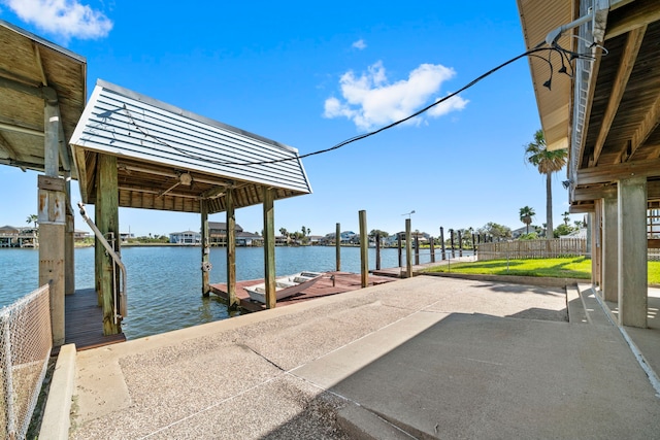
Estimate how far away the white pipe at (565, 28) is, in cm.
223.2
